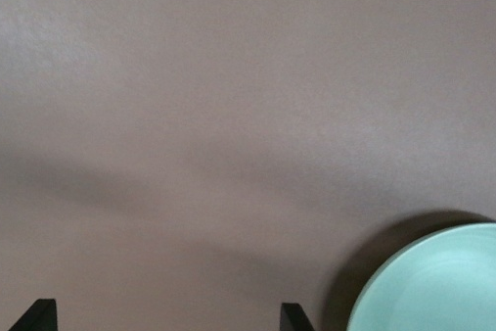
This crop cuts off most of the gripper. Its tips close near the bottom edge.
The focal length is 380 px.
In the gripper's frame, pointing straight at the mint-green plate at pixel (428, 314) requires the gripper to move down.
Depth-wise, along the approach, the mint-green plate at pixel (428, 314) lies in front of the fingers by 14.3 cm.
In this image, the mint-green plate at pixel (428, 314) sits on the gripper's right.
